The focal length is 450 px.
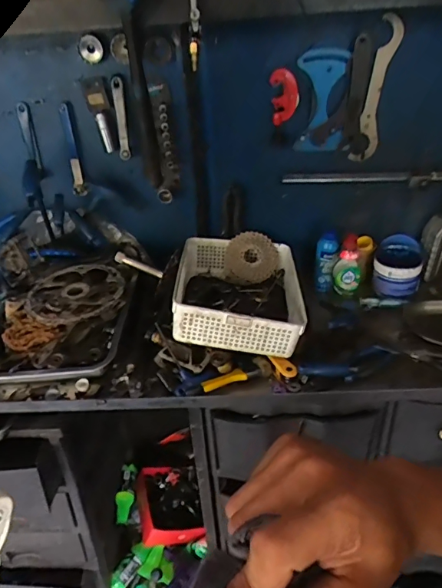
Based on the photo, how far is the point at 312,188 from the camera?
3.358 feet

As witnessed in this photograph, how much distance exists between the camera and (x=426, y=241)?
1.053 m

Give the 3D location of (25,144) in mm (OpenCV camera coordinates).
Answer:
(-420, -322, 963)

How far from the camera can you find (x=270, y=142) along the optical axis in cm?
94.8

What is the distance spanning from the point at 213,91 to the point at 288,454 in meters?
0.797

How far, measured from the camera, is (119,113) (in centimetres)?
90.6

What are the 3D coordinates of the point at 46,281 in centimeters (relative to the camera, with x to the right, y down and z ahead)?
(-36.9, -2.6, 95.2)

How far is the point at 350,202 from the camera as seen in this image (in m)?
1.039

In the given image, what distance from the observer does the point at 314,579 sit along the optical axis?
0.235 m

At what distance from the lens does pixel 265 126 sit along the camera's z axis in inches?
36.42

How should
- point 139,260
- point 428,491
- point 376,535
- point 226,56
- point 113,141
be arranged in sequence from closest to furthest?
point 376,535, point 428,491, point 226,56, point 113,141, point 139,260

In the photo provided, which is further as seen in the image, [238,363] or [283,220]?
[283,220]

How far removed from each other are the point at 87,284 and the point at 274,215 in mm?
442

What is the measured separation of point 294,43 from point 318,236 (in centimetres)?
44.3

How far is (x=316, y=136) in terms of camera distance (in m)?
0.948

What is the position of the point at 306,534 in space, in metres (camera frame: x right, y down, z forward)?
(0.040, 0.113, 0.214)

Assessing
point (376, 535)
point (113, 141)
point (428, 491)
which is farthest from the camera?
point (113, 141)

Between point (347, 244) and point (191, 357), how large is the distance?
0.449 m

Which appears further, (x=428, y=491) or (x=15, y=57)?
(x=15, y=57)

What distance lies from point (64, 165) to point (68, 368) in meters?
0.466

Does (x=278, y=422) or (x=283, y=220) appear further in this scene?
(x=283, y=220)

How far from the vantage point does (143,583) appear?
3.994 feet

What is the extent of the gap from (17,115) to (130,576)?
1.196m
